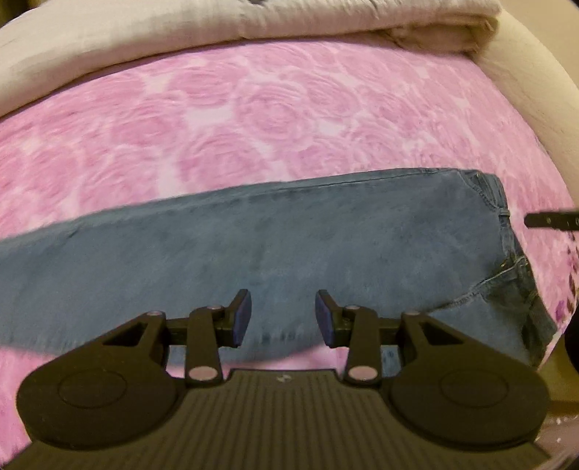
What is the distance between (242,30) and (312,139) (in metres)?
0.299

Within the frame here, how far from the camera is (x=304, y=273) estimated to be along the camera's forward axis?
30.7cm

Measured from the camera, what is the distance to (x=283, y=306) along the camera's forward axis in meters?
0.287

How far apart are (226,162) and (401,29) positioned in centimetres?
66.2

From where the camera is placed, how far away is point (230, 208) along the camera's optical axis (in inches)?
13.04

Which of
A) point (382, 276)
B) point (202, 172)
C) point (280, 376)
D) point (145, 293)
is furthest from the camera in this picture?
point (202, 172)

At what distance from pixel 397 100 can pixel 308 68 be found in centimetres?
19.2

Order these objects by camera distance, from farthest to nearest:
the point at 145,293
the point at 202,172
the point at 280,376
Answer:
the point at 202,172
the point at 145,293
the point at 280,376

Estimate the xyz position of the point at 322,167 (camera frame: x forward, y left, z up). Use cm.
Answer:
(38.7, -4.7, 9.6)

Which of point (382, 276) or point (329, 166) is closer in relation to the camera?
point (382, 276)

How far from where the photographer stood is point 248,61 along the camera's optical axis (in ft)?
1.472

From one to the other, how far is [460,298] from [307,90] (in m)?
0.415

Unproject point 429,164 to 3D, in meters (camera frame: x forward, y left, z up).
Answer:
(0.438, -0.250, 0.124)

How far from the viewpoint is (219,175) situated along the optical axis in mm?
350

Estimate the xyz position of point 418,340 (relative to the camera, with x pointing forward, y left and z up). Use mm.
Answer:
(75, -40, -33)

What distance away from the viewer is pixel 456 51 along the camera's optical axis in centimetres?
70.1

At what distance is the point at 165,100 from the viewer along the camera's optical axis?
14.97 inches

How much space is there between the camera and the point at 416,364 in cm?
6.3

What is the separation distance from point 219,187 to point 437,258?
29.8 cm

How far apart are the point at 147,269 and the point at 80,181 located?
17.8 cm

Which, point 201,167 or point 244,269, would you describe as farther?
point 201,167

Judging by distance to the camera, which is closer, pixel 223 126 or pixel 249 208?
pixel 249 208

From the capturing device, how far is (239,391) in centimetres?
5.6
